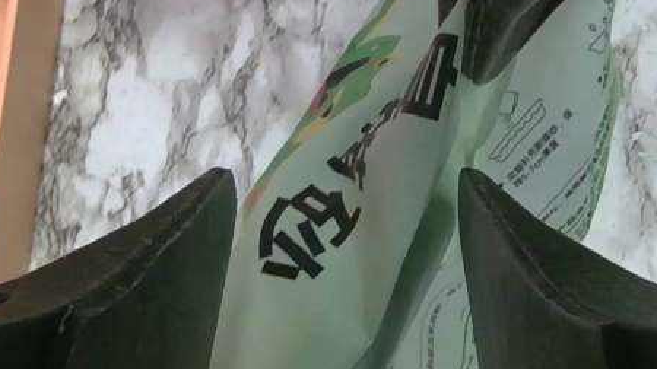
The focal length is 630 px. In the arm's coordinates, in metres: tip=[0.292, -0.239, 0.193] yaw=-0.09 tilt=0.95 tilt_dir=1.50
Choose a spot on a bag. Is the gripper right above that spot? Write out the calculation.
Bag: pixel (345, 352)
Going straight down, the gripper lands at: (347, 178)
Gap right in the image ≈ 0.001 m
Gap up in the image ≈ -0.035 m
Image right, in the arm's axes = (cos(yaw), sin(yaw)) = (cos(-0.09), sin(-0.09)) = (0.996, -0.090)
Image up, in the arm's axes = (-sin(yaw), cos(yaw)) = (0.090, 0.996)
Move = gap right * image right + gap up * image up = 0.001 * (0.996, -0.090) + (-0.035) * (0.090, 0.996) = (-0.002, -0.035) m
New position = tip + move = (0.292, -0.239) + (-0.002, -0.035) = (0.290, -0.274) m
Distance to move = sqrt((-0.002)^2 + (-0.035)^2) = 0.035 m
Lined up (within 0.02 m)? 0.035 >= 0.02, so no
